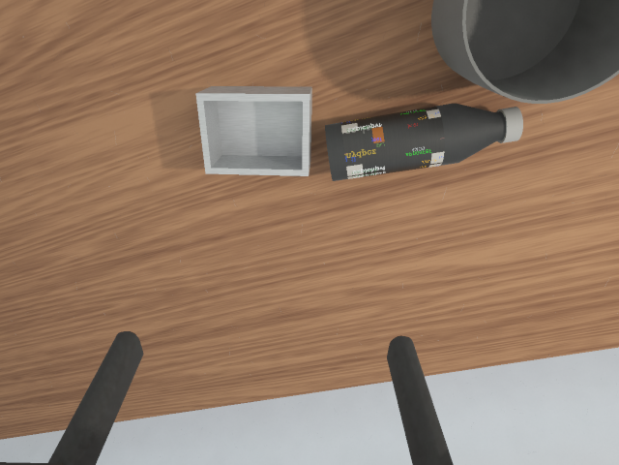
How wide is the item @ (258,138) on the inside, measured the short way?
6 cm

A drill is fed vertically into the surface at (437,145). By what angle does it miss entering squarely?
1 deg

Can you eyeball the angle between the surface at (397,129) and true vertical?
49 deg

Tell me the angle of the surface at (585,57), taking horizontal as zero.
88 deg

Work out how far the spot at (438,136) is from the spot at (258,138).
17 cm

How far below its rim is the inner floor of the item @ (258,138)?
4 cm

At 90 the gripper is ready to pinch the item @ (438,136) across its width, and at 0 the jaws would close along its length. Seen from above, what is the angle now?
11 deg

